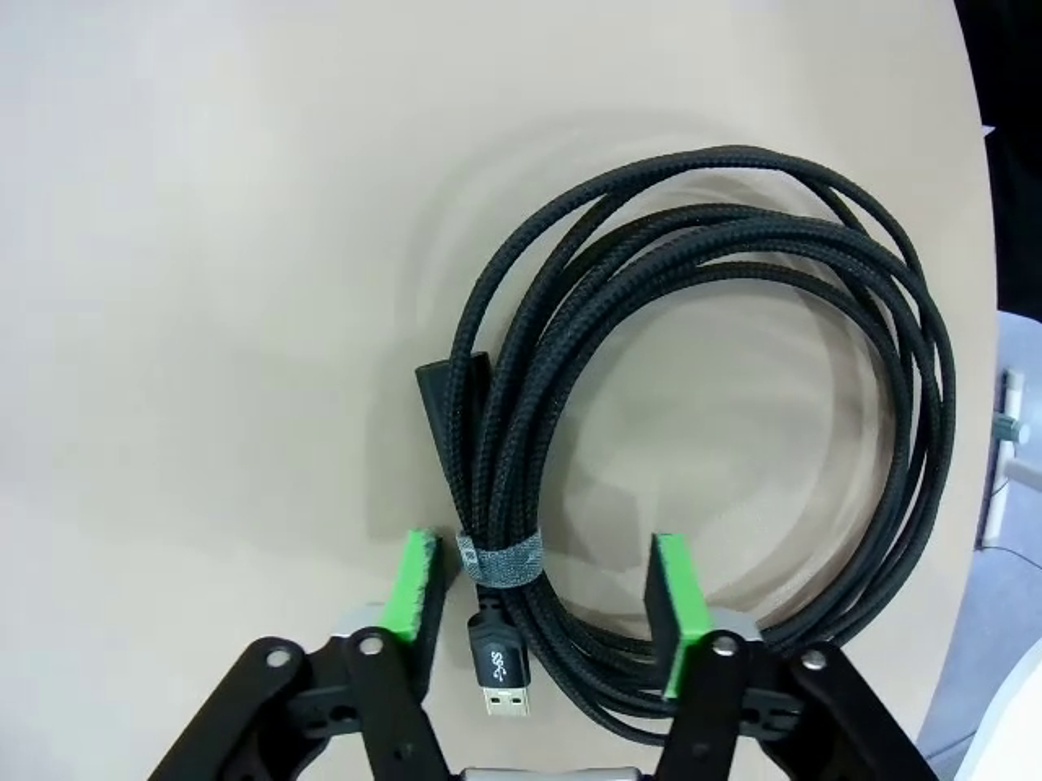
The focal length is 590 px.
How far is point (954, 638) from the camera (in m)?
1.351
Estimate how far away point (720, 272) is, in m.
0.135
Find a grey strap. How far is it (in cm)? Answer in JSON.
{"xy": [508, 568], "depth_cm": 13.2}
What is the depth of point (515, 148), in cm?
13.4
